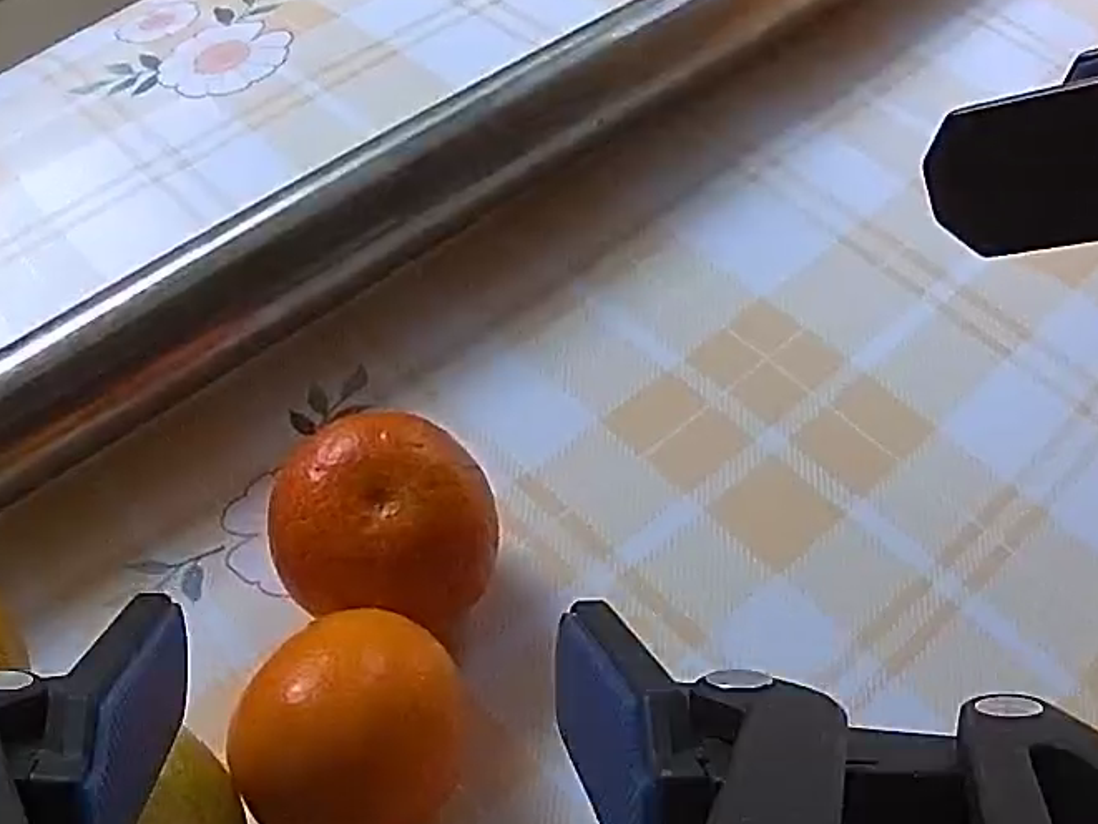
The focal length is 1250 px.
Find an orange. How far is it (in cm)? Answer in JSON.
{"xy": [346, 733], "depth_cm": 17.5}
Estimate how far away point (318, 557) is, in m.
0.201
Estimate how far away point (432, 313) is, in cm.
27.1
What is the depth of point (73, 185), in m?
0.322
